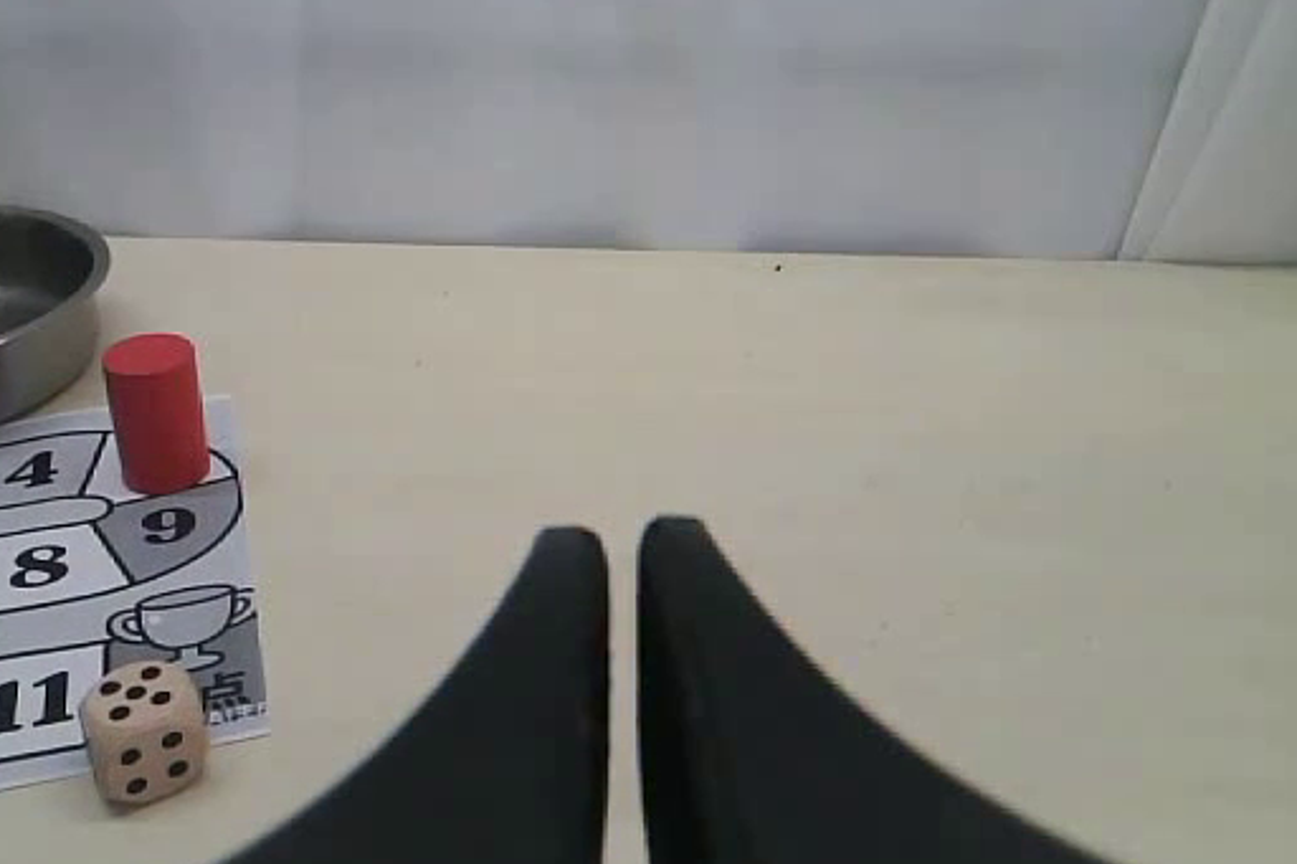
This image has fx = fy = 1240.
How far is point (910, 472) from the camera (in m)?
0.522
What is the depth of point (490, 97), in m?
0.685
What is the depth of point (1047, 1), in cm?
65.5
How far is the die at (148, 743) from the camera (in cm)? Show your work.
Physical size ~ 3.9 cm
Edges: (130, 663), (162, 799)
Size in pixels = sqrt((162 - 130)**2 + (799 - 663)**2) = 140 px
Depth = focal length * physical size / size in pixels = 1240 * 3.9 / 140 = 34.5 cm
